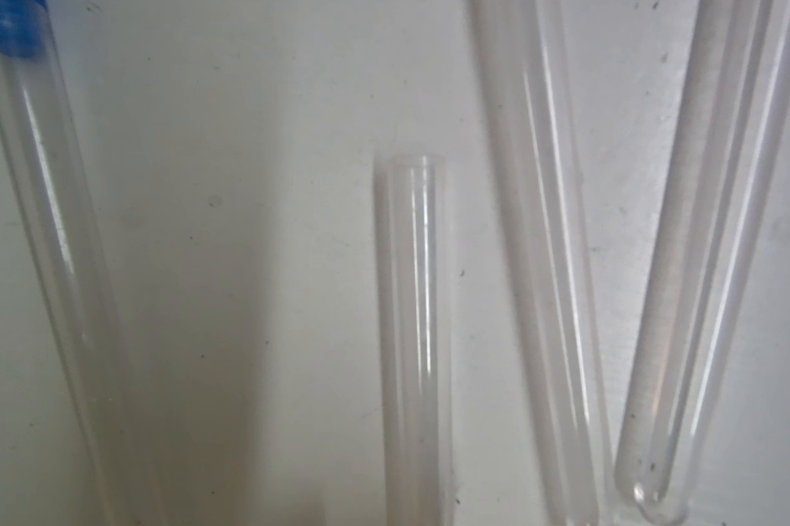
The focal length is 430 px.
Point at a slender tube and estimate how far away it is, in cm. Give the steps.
Position in the image: (412, 264)
Endpoints: (386, 433), (450, 431)
Size in pixels = √((450 - 386)² + (433 - 431)²) = 64 px
Actual size ≈ 1.8 cm
Distance from the camera = focal length · actual size / size in pixels = 430 · 1.8 / 64 = 12.1 cm
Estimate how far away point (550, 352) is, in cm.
11.4
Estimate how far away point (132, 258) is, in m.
0.12
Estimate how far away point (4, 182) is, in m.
0.12
